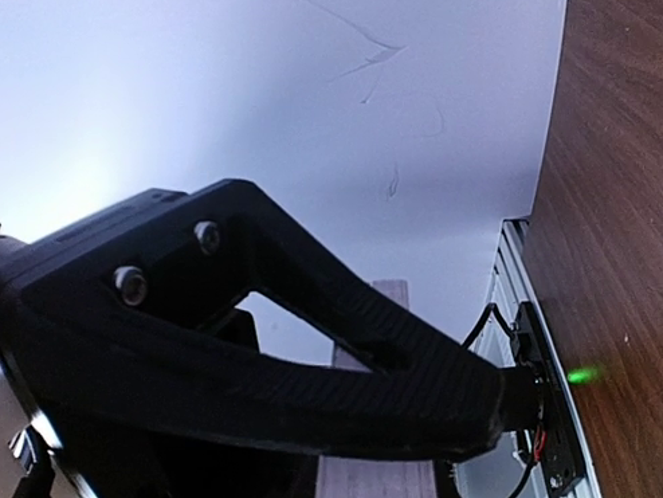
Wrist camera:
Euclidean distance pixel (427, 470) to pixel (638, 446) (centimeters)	25
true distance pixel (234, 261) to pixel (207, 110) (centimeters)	40
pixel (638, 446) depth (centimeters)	22
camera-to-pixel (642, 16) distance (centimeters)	20
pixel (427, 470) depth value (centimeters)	7
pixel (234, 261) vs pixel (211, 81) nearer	pixel (234, 261)
